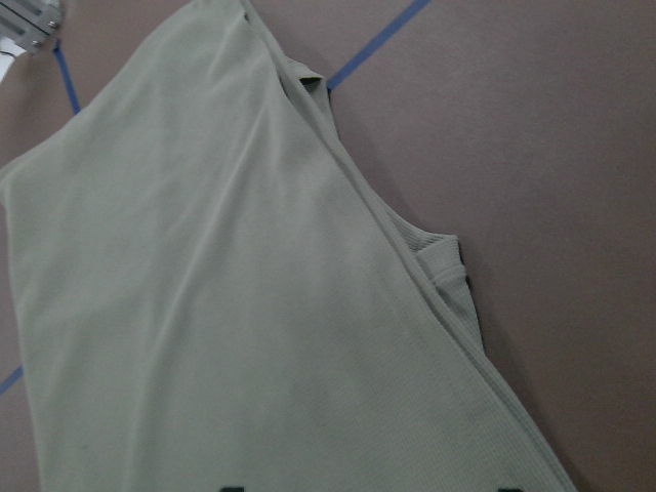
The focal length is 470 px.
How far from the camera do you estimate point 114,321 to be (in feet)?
1.243

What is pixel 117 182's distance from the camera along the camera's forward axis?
17.06 inches

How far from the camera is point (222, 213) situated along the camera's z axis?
1.157 feet

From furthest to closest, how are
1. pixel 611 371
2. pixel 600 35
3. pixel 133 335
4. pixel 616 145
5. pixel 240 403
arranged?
pixel 133 335 → pixel 240 403 → pixel 600 35 → pixel 616 145 → pixel 611 371

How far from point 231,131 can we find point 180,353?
0.174 meters

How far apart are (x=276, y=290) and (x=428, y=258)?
0.105 m

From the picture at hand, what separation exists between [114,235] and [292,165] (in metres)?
0.184

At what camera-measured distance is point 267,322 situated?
0.311 metres

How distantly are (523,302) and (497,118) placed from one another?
0.361 ft

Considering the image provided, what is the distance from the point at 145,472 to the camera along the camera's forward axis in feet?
1.063

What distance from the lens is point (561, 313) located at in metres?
0.233

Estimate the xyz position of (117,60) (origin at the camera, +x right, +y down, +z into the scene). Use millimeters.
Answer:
(-223, -193, 498)

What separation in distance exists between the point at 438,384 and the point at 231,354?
0.464 ft

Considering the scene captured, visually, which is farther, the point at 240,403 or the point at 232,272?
the point at 232,272

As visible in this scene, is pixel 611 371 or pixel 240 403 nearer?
pixel 611 371

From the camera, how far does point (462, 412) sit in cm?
23.9

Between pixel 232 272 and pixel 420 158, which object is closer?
pixel 420 158

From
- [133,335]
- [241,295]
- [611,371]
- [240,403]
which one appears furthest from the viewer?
[133,335]

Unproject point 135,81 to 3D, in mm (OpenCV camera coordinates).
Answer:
(-190, -161, 466)

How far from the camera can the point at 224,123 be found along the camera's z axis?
38.5cm

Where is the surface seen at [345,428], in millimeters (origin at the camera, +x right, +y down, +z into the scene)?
(9, 104, 267)

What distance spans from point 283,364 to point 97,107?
0.354 metres

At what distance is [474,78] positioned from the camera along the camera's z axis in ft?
0.963
